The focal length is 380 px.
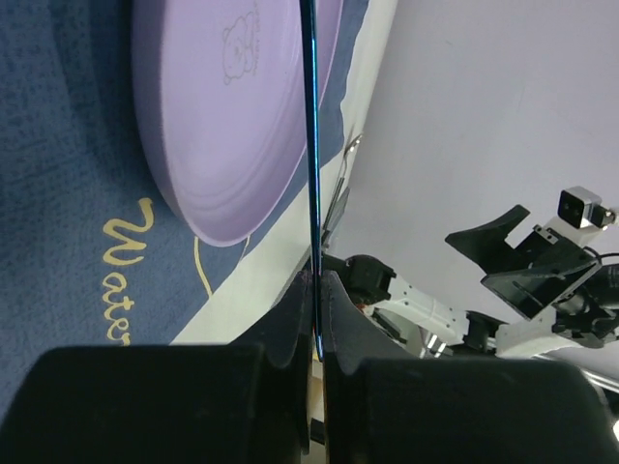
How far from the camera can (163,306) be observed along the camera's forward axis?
21.3 cm

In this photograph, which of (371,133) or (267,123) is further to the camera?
(371,133)

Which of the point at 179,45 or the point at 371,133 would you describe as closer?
the point at 179,45

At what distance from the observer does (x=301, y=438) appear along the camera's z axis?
73 millimetres

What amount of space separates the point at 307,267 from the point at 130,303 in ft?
1.80

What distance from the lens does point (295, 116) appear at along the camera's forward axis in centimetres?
28.2

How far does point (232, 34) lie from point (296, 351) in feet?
0.54

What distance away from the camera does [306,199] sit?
1.659 ft

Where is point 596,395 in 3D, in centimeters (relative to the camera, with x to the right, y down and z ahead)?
(2.4, 1.4, 3.2)

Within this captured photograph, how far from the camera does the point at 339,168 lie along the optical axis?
0.72m

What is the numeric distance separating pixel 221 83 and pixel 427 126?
755mm

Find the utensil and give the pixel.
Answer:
(309, 145)

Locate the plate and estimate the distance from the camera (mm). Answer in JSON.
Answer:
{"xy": [223, 107], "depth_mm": 198}

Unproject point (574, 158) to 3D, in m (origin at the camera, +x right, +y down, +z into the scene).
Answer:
(0.553, -0.159, 0.796)

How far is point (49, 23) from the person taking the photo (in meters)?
0.10

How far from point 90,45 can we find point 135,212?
0.07 m

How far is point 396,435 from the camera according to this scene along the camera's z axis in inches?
1.16

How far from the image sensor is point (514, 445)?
0.095ft

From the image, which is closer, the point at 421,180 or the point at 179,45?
the point at 179,45
